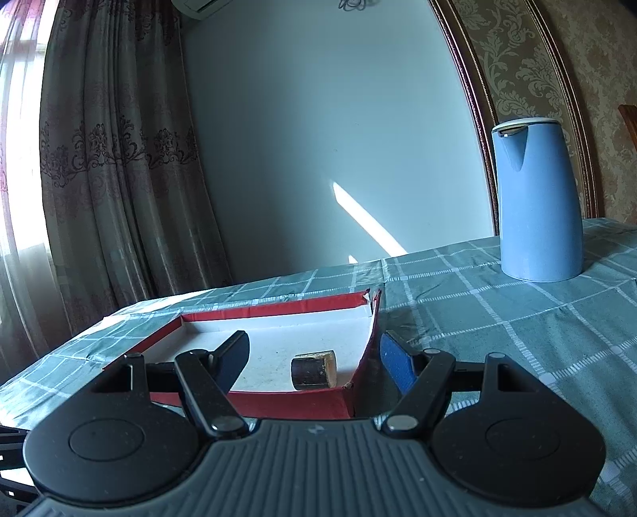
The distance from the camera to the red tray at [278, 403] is 20.9 cm.
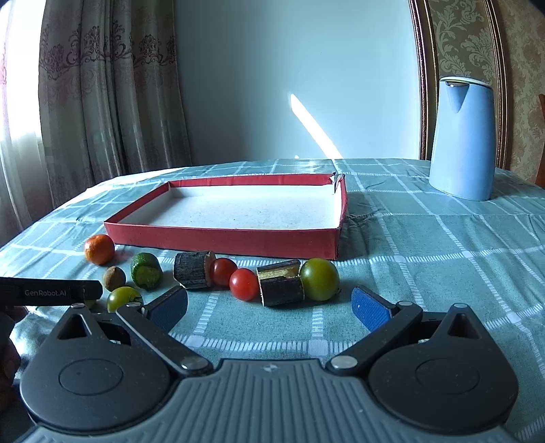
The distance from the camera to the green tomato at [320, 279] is 19.0 cm.
